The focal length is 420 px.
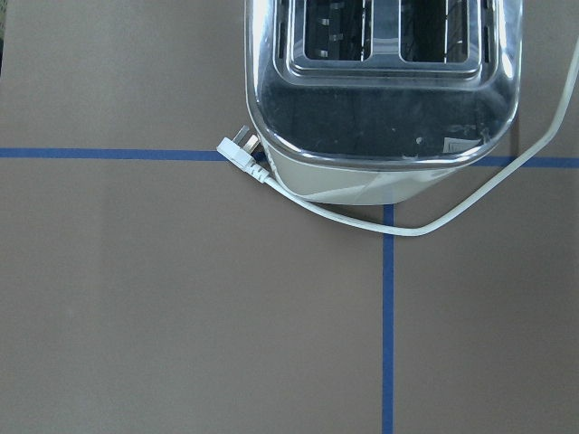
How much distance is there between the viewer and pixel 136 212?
0.406 metres

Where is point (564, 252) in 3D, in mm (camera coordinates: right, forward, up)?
(255, 389, -32)

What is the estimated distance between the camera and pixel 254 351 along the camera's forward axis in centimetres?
39.0

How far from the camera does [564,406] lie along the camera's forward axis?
377mm

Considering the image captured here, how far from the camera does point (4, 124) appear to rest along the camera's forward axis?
0.418 m

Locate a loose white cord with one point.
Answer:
[364, 225]

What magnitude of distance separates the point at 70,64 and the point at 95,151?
3.73 inches

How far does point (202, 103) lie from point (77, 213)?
162 millimetres

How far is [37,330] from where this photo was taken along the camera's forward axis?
398mm

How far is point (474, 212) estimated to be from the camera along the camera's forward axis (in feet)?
1.298

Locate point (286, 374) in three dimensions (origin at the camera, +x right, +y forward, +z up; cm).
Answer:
(-0.3, 38.7, -14.4)

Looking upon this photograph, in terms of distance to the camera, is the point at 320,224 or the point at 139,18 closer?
the point at 320,224

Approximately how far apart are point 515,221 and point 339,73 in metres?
0.263

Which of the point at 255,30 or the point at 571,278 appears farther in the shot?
the point at 571,278

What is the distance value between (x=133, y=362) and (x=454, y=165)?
1.087ft

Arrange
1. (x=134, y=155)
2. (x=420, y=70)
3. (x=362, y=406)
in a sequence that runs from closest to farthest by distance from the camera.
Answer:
(x=420, y=70), (x=362, y=406), (x=134, y=155)

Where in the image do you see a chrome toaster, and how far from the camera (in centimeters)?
[384,81], 22.3 centimeters

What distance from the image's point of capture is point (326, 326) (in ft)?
1.278

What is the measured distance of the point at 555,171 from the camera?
1.302 ft
